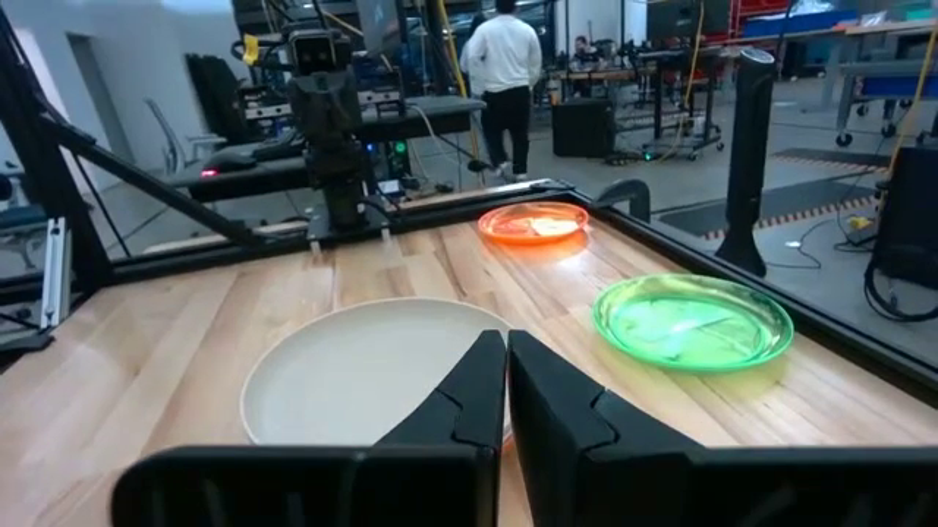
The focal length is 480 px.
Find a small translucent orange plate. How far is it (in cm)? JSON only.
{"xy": [525, 224], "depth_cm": 69.7}
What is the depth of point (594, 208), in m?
0.710
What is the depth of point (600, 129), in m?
4.491
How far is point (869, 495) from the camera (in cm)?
3.6
